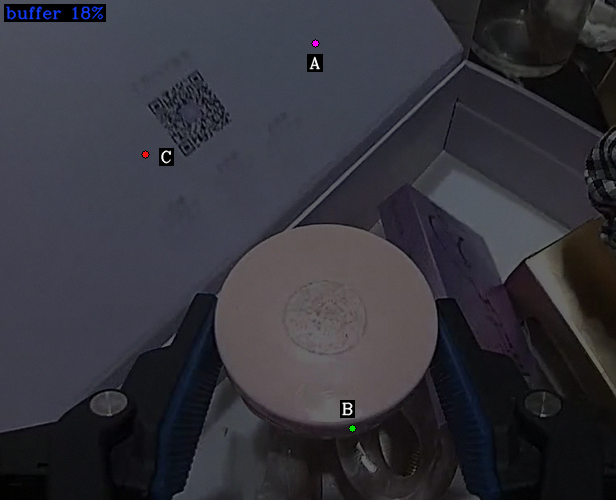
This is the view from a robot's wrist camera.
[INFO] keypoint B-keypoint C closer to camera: keypoint B
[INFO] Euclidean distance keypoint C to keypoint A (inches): 2.6
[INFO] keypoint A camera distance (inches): 6.1
